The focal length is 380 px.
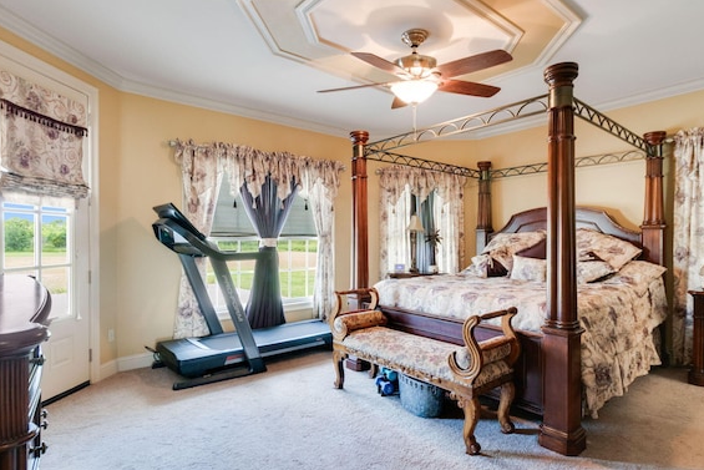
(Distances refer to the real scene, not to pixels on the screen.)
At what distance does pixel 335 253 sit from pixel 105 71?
3036 mm

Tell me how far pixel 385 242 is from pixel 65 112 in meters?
3.69

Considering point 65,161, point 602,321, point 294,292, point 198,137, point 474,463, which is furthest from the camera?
point 294,292

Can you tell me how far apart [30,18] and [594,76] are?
4.53 m

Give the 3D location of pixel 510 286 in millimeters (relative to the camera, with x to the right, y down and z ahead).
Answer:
(1427, 462, 3395)

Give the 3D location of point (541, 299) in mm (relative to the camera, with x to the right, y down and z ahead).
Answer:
(1310, 449, 2597)

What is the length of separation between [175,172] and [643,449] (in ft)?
14.4

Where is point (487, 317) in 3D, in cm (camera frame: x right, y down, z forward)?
(87, 53, 240)

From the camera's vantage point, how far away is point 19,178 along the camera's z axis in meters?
2.71

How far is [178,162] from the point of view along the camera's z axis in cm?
395

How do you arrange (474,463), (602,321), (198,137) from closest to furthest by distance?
(474,463)
(602,321)
(198,137)

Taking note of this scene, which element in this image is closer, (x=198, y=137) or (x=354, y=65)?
(x=354, y=65)

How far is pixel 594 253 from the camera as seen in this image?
12.2 ft

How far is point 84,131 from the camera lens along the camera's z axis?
10.7ft

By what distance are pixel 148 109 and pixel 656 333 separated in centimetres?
540

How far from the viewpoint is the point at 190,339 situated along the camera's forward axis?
12.7 ft

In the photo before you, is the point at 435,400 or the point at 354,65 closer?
the point at 435,400

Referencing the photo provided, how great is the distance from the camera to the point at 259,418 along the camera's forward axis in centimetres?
268

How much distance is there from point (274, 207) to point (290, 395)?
86.6 inches

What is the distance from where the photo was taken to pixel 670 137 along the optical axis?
373 cm

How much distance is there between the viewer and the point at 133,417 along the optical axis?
8.97 ft

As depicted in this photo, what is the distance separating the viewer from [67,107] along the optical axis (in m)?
3.13

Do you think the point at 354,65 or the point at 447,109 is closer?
the point at 354,65
